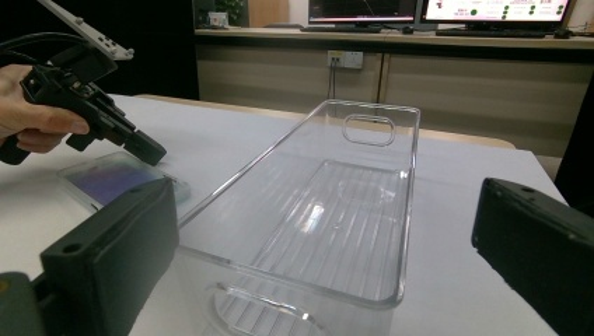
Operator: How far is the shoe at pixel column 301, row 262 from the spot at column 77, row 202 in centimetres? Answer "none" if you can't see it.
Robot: none
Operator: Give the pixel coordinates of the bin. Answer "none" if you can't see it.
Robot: column 329, row 203
